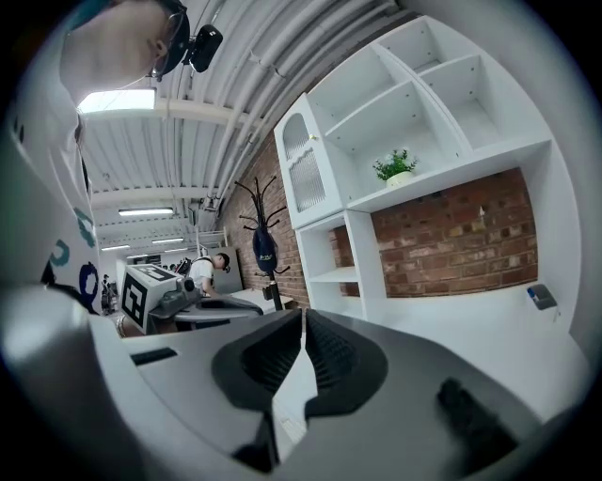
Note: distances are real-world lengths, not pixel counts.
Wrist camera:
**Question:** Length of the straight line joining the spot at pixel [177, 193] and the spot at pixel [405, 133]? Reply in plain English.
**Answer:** As the crow flies, the spot at pixel [177, 193] to the spot at pixel [405, 133] is 141.2 inches.

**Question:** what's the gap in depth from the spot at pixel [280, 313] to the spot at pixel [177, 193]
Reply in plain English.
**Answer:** Measured from the camera, the spot at pixel [177, 193] sits behind the spot at pixel [280, 313] by 86.2 inches.

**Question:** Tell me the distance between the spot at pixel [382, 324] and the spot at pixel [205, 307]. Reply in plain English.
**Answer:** Between the spot at pixel [382, 324] and the spot at pixel [205, 307], the distance is 25.6 inches.

